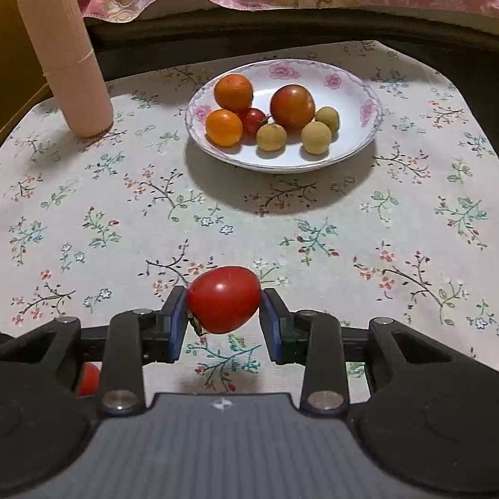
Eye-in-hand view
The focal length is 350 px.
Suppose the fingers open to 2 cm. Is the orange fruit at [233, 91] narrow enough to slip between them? no
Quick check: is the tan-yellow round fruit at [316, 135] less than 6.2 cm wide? yes
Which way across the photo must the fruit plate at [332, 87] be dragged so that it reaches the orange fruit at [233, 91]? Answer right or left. left
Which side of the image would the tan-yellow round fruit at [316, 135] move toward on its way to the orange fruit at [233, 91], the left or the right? left
